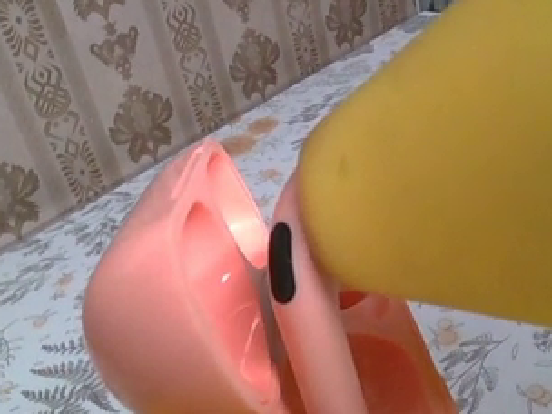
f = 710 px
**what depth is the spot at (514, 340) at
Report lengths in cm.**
37.7

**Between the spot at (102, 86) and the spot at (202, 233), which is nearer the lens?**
spot at (202, 233)

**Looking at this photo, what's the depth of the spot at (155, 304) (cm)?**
6.1

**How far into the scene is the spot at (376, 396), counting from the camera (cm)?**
7.9

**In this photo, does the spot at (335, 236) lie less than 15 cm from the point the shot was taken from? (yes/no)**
Yes

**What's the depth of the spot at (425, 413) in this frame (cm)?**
7.2

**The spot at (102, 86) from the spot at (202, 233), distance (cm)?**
57.4

